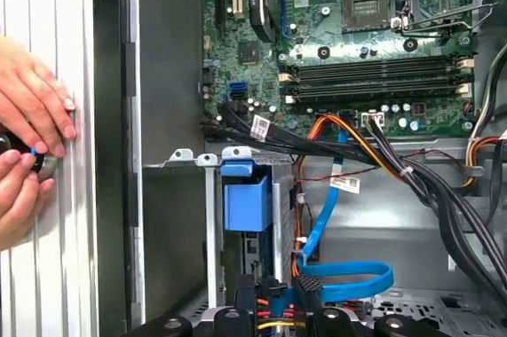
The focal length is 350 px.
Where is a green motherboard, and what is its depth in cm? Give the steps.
Position in the image: (328, 51)
Endpoints: (203, 38), (475, 38)
Size in the image = 475 - 203 = 272 px
Actual size ~ 24.6 cm
Distance = focal length * actual size / size in the image = 350 * 24.6 / 272 = 31.7 cm
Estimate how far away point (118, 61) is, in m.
0.20
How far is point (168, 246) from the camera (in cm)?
27.6
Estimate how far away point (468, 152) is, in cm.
28.5
